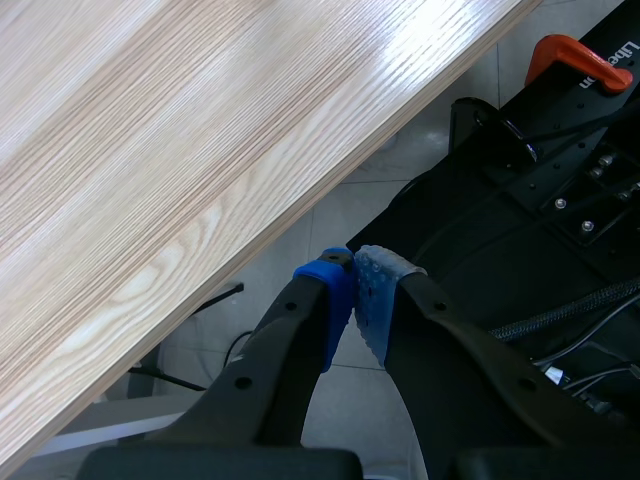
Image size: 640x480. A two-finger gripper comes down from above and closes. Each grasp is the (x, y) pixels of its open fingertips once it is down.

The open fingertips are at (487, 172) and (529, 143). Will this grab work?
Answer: No

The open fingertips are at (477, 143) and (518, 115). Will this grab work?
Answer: Yes

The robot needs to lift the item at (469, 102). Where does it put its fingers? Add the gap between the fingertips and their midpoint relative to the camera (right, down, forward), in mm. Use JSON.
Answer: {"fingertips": [[478, 142], [514, 110]], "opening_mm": 49, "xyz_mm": [179, -125, 403]}

